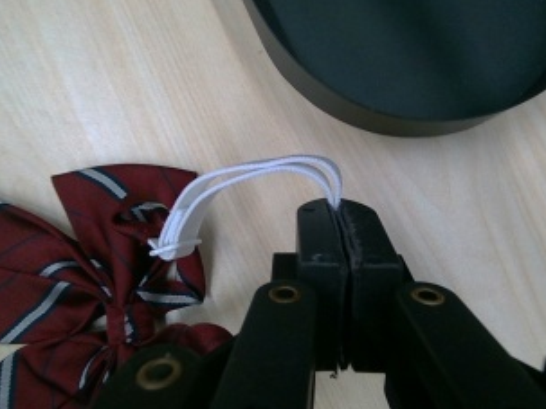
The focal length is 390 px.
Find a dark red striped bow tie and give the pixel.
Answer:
[47, 283]

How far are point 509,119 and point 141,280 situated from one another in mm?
179

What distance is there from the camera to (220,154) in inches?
6.97

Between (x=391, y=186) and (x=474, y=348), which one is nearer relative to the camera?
(x=474, y=348)

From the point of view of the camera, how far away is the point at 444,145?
176mm

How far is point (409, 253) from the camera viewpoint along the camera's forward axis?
0.569 ft

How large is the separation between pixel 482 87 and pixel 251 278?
0.446ft

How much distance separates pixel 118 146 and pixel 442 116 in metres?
0.147

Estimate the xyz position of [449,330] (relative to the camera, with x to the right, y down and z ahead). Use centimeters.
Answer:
(2.7, 2.0, 5.9)

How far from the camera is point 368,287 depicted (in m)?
0.075

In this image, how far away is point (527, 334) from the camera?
6.73 inches

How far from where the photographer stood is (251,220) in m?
0.175

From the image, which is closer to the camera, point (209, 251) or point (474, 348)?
point (474, 348)

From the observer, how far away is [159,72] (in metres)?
0.179

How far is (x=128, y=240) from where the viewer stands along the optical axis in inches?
6.41

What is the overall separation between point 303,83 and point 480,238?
0.105 m

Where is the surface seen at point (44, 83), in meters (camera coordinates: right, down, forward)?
(-0.102, -0.054, 0.180)
